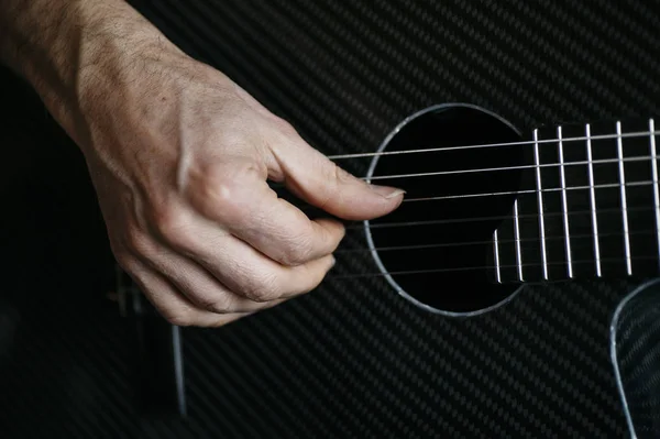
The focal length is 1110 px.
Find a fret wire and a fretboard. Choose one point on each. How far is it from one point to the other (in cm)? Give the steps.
Fret wire: pixel (593, 201), depth ≈ 40.2 cm
Fretboard: pixel (584, 207), depth ≈ 40.4 cm
Gap across the image ≈ 0.3 cm
Depth gap = 40.4 − 40.2 = 0.2 cm
Total distance = √(gap across the image² + depth gap²) = √(0.3² + 0.2²) = 0.4 cm
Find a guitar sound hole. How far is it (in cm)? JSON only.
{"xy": [444, 226], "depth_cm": 43.9}
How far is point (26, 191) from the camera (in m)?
0.49
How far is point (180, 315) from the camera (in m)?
0.43
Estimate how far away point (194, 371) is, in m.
0.48
